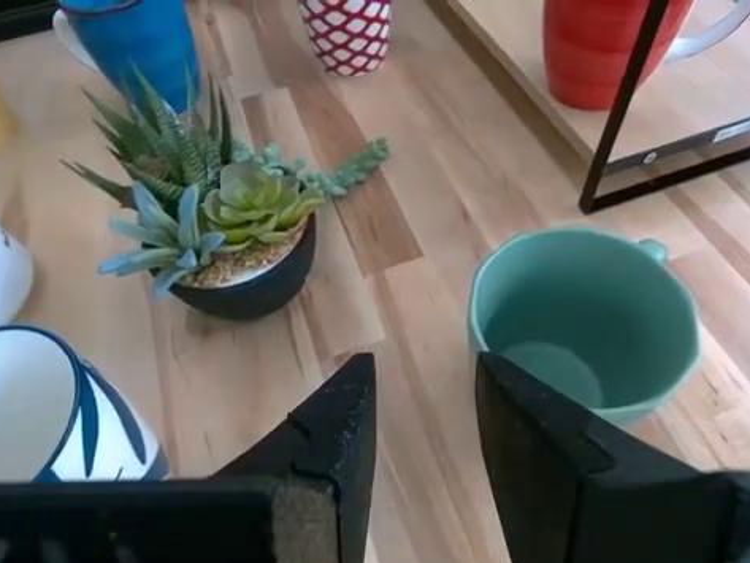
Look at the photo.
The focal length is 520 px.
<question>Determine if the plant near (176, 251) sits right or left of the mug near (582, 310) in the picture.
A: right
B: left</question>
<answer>B: left</answer>
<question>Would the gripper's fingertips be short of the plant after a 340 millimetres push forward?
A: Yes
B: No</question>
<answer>B: No</answer>
